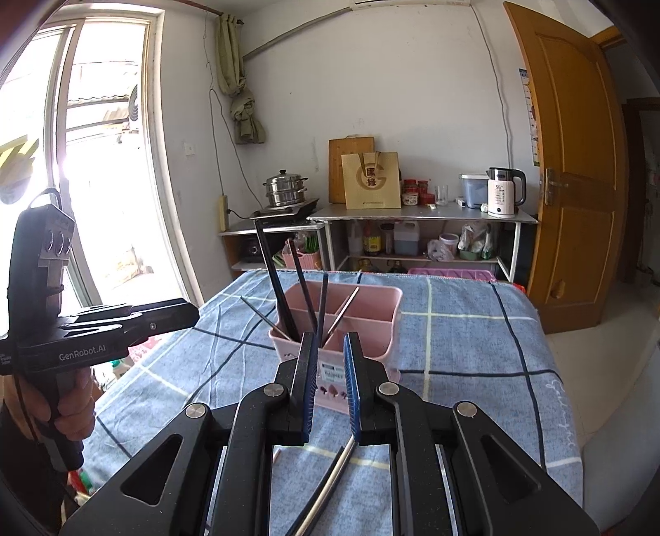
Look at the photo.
Prompt: Estimate how far from the lens the spot at pixel (162, 181) is.
Response: Roughly 45.9 inches.

Prompt: Estimate how far from the lens the spot at pixel (489, 104) is.
Response: Roughly 41.2 inches.

Prompt: Estimate how far from the lens the white kettle located at (503, 192) is.
Response: Roughly 36.1 inches.

Prompt: Estimate how far from the lens the spot at pixel (477, 306) is.
Response: Roughly 18.0 inches.

Prompt: Estimate how far from the lens the spot at pixel (205, 147) is.
Response: Roughly 51.9 inches.

Prompt: Estimate how far from the lens the spot at pixel (320, 358) is.
Response: Roughly 10.6 inches.

Prompt: How far into the scene is the spot at pixel (316, 396), counting from the camera?
Response: Roughly 12.3 inches.

Prompt: Estimate the distance between the camera and the spot at pixel (335, 84).
Response: Roughly 52.5 inches.

